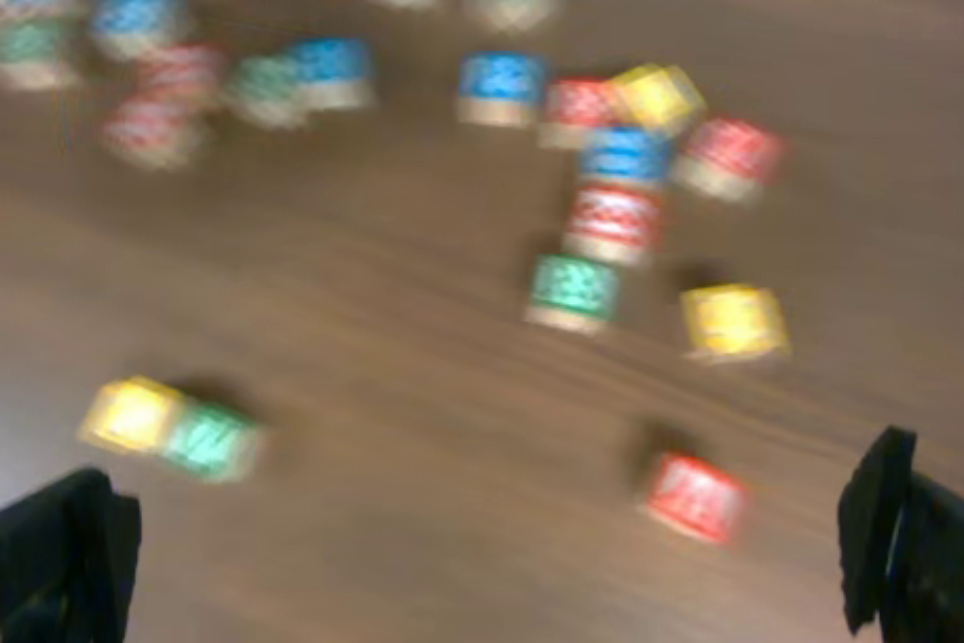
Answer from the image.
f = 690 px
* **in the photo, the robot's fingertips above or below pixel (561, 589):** above
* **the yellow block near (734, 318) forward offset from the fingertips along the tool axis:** 23.9 cm
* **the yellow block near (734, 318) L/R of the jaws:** right
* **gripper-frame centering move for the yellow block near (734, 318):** 14.4 cm to the right; 10.3 cm down
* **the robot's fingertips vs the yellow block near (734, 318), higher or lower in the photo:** lower
